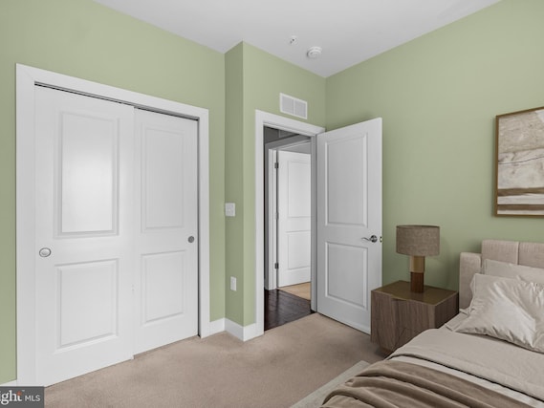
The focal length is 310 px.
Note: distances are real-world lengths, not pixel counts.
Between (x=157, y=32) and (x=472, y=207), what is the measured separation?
3.00 meters

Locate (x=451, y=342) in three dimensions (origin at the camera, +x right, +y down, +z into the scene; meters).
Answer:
(0.89, 0.68, 1.49)

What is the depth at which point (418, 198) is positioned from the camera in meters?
2.76

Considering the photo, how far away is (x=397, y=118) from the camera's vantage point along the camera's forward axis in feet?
9.55

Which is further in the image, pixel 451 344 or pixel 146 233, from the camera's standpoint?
pixel 146 233

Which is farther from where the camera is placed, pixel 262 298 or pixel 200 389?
pixel 262 298

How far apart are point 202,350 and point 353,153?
7.48ft

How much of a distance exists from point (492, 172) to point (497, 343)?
1.36 meters

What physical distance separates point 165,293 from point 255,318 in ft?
2.81

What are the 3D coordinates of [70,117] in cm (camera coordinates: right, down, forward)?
(-145, -63, 229)

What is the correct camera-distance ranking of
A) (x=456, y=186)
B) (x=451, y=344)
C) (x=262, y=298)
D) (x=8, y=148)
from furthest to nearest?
(x=262, y=298), (x=456, y=186), (x=8, y=148), (x=451, y=344)

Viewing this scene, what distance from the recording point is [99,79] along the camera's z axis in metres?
2.40

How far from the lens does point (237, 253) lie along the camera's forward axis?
2.95 metres

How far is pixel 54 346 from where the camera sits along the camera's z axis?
2220 mm

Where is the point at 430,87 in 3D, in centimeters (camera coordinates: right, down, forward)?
(139, -102, 265)

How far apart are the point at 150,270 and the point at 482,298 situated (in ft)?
8.06

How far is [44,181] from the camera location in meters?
2.19

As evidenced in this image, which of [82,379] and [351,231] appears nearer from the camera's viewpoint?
[82,379]

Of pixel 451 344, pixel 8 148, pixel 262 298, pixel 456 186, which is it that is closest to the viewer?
pixel 451 344

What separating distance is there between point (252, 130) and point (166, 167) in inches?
33.6

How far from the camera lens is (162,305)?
2.77 m

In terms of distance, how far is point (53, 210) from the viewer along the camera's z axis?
7.31 feet

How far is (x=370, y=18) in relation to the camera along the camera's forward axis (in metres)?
2.50
